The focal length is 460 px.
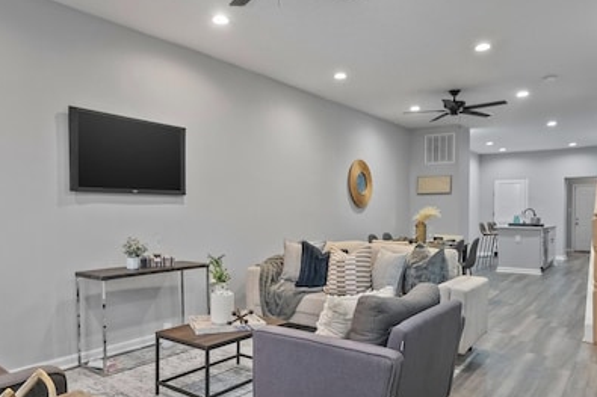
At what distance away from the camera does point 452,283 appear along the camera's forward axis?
417cm

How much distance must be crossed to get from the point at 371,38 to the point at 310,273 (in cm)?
241

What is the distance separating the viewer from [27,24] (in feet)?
11.9

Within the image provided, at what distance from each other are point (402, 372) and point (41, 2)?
3.78 meters

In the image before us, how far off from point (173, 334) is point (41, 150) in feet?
6.06

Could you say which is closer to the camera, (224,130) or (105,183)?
(105,183)

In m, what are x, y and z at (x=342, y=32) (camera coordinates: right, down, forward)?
(0.40, -1.52, 4.48)

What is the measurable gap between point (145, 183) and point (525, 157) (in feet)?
37.2

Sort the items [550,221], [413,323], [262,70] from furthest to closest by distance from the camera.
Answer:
[550,221], [262,70], [413,323]

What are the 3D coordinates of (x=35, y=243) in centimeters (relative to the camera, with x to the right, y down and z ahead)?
(-206, 36, 356)

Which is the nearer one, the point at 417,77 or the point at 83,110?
the point at 83,110

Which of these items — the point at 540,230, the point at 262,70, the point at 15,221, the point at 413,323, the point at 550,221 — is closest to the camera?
the point at 413,323

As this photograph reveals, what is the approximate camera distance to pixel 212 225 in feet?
16.5

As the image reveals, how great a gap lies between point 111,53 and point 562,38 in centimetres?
421

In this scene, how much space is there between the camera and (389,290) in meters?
3.16

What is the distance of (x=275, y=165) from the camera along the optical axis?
5983mm

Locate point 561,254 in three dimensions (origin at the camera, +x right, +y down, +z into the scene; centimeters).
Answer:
(663, 144, 1187)

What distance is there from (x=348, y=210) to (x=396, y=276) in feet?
9.73

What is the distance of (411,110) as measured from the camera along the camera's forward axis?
773 cm

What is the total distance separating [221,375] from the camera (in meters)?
3.54

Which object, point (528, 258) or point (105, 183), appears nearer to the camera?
point (105, 183)

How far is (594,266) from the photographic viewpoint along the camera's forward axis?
469 centimetres

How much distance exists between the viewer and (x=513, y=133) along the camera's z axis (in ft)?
32.7
